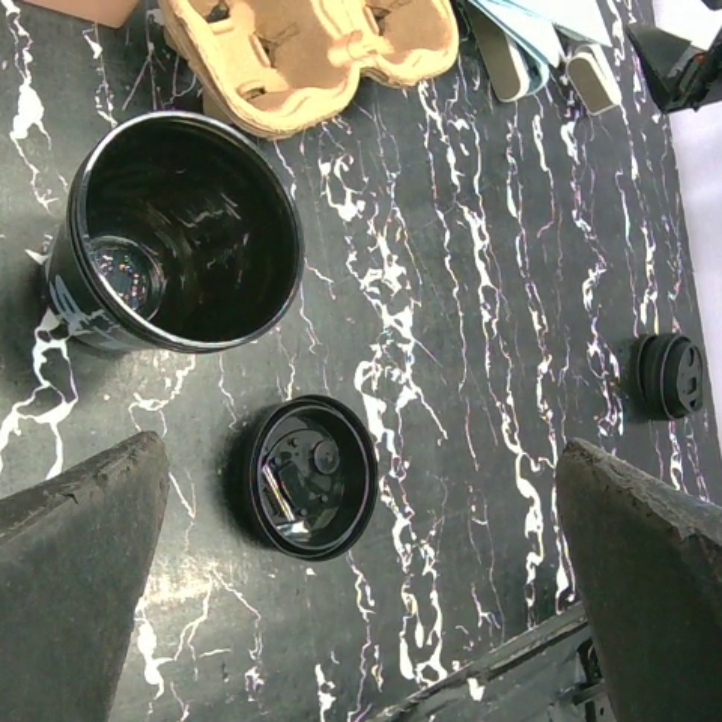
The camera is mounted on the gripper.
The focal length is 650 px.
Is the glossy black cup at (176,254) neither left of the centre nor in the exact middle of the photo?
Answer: no
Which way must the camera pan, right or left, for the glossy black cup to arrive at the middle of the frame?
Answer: left
